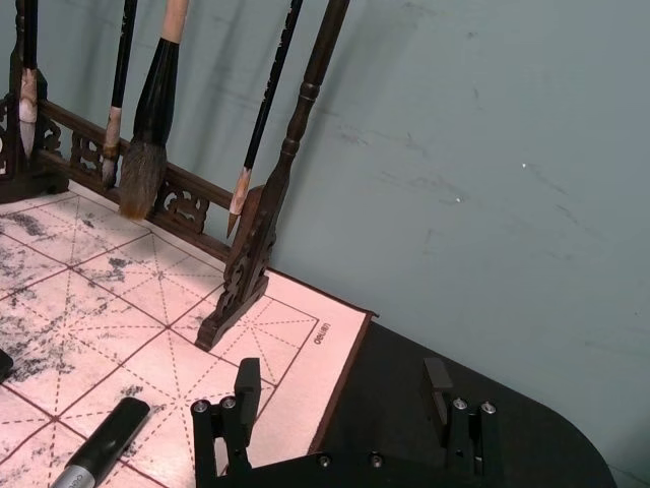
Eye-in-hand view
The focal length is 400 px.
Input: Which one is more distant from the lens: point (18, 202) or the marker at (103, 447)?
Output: point (18, 202)
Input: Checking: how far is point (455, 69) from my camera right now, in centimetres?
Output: 33.9 centimetres
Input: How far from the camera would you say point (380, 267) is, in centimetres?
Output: 41.7 centimetres
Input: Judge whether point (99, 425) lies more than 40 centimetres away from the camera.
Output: no
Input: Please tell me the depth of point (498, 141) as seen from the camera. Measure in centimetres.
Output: 34.8 centimetres
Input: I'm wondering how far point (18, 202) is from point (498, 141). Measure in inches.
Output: 17.8 inches
